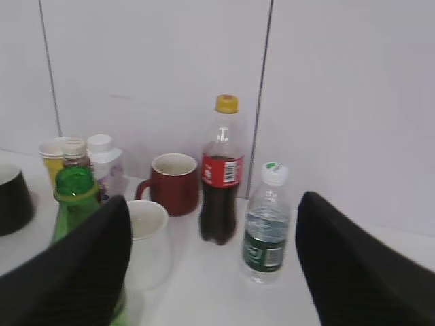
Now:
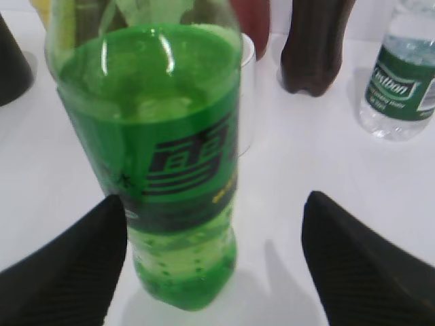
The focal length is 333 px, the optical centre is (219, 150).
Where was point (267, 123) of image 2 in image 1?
[185, 264]
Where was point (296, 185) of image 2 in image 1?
[188, 309]
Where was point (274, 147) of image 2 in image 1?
[183, 282]
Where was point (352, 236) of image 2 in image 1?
on the gripper
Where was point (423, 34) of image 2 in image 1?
[258, 225]
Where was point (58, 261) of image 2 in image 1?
on the gripper
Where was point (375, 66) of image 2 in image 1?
[246, 236]
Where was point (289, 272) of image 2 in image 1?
out of view
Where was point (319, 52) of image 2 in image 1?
[220, 222]
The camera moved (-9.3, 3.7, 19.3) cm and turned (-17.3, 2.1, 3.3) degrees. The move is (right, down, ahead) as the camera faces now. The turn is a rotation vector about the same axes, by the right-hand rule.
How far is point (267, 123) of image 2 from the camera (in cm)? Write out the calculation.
In image 1: (185, 264)
Lens distortion: small
Without the rotation = (185, 264) rotated by (17.3, -2.1, -3.3) degrees = (178, 162)
Disparity in x = 178 - 267 = -89 px
Pixels from centre = 178 - 219 = -41 px
Depth = (focal length · move right - pixels from centre · move ahead) / disparity = (333 · (-9.3) - (-41) · 19.3) / (-89) = (-3096.9 - (-791.3)) / (-89) = -2305.6 / (-89) = 25.9 cm
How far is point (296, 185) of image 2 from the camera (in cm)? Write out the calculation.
In image 1: (188, 309)
Lens distortion: small
Without the rotation = (188, 309) rotated by (17.3, -2.1, -3.3) degrees = (185, 200)
Disparity in x = 185 - 296 = -111 px
Pixels from centre = 185 - 219 = -34 px
Depth = (focal length · move right - pixels from centre · move ahead) / disparity = (333 · (-9.3) - (-34) · 19.3) / (-111) = (-3096.9 - (-656.2)) / (-111) = -2440.7 / (-111) = 22.0 cm
